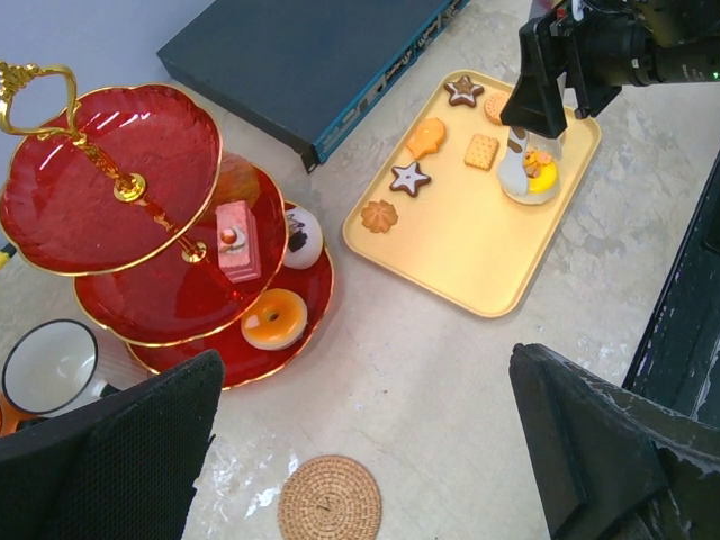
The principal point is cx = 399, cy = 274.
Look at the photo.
[request] What is the position of the glazed donut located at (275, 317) expressed in the camera frame? Axes: x right, y down, z forward. Answer in centimeters.
[reply] -13.1, 4.5, 50.9
[request] Provide the 3D position vector of the white mug in the camera's frame, axes x right, y down, z forward, in centimeters.
[reply] -32.7, 10.1, 45.1
[request] How is the pink cake slice positioned relative to the camera? Give its x, y, z in centimeters, where the axes are x right, y down, z forward.
[reply] -13.8, -1.8, 41.4
